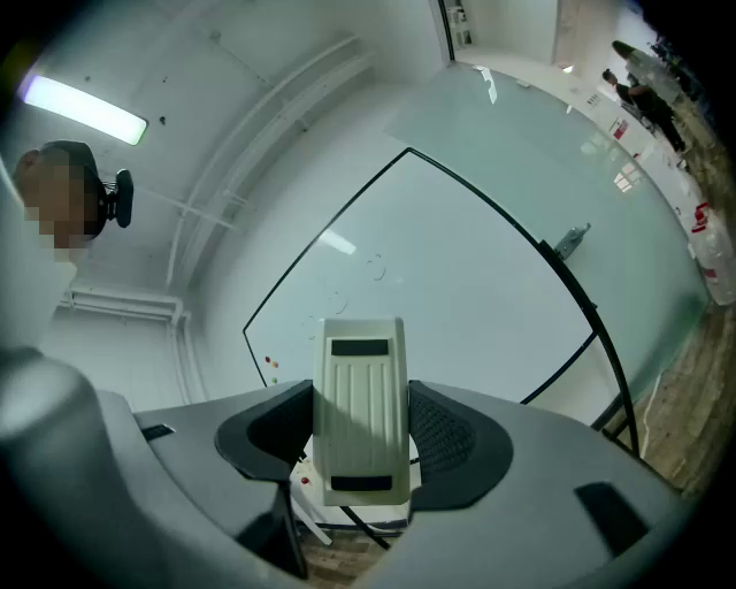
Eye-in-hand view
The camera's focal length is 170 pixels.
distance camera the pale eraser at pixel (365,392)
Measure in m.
0.10
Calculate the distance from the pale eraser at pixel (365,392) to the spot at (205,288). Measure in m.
2.91
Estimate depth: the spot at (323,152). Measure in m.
1.30
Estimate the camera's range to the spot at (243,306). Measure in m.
1.44
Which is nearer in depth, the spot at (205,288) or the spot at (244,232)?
spot at (244,232)
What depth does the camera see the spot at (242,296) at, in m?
1.47
